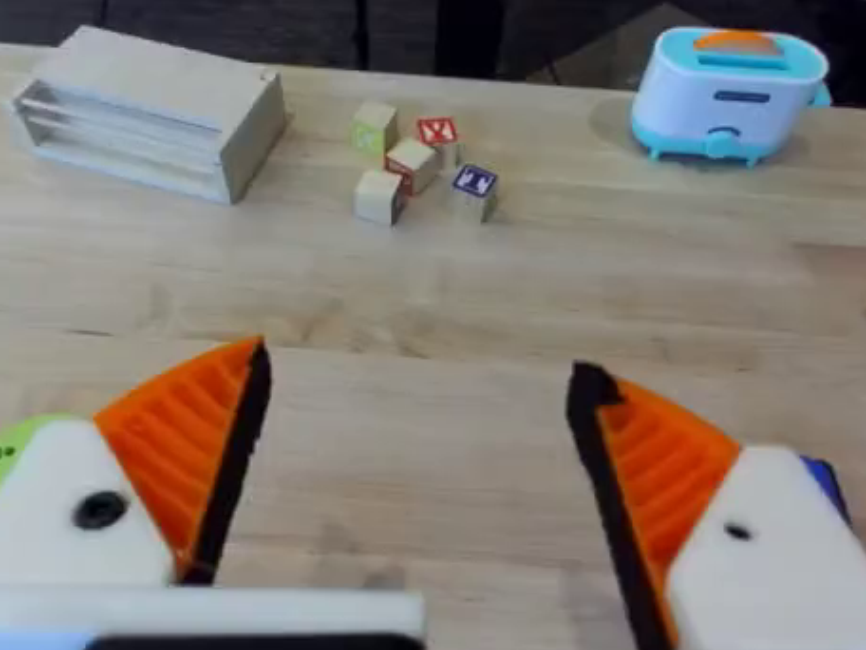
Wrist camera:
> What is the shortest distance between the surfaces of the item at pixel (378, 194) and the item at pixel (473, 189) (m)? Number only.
0.038
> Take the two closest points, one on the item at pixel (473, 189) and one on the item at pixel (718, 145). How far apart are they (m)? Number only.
0.142
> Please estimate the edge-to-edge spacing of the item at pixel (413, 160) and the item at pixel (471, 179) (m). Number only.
0.025
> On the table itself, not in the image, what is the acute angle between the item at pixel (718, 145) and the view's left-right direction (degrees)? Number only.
10
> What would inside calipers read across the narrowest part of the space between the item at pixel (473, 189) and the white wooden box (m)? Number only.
0.158
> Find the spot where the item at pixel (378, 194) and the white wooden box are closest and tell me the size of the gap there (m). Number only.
0.088
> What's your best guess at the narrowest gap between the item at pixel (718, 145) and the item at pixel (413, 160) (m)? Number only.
0.172
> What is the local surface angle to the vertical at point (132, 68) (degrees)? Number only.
88
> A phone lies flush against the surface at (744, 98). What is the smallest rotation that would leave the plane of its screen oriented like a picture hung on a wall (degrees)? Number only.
3
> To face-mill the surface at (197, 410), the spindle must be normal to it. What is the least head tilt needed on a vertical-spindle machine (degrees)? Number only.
23
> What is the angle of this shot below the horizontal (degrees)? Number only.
55
